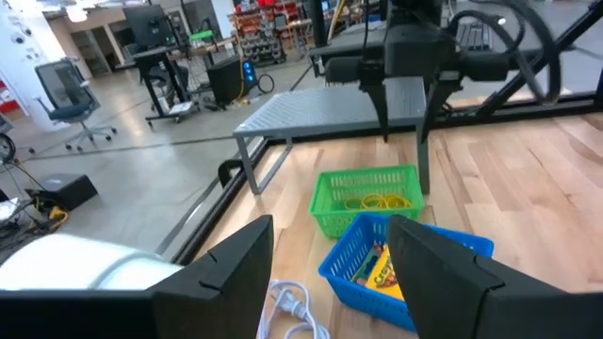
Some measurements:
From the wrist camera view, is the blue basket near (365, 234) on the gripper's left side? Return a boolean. False
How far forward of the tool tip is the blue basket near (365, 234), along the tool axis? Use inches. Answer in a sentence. Moving straight along its axis, the tool tip reaches the level of the blue basket near (365, 234) after 9.6 inches.
